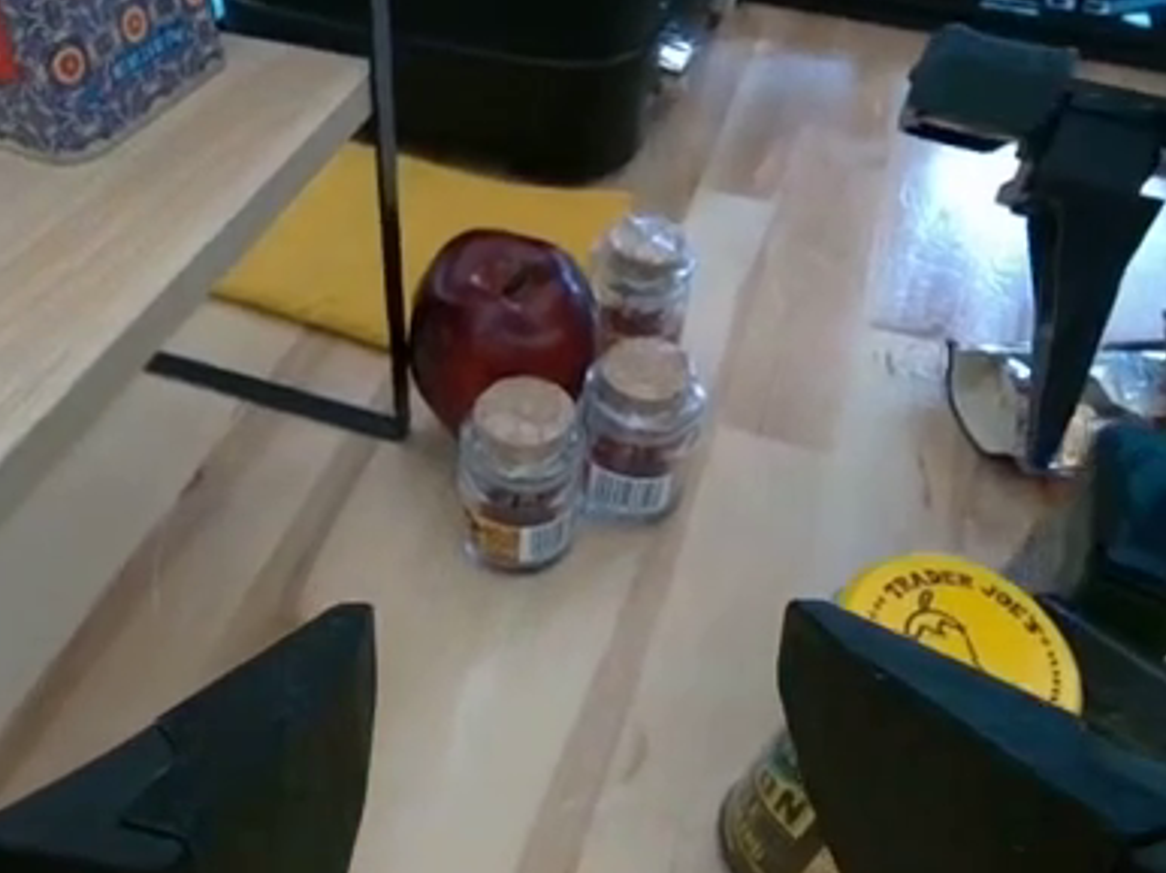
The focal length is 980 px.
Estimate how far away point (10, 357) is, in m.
0.185
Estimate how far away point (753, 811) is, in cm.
25.0
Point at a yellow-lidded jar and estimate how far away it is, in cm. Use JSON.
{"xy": [931, 596], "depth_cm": 19.6}
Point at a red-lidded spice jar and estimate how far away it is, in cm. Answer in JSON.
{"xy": [524, 445], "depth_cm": 29.2}
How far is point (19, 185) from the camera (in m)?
0.224
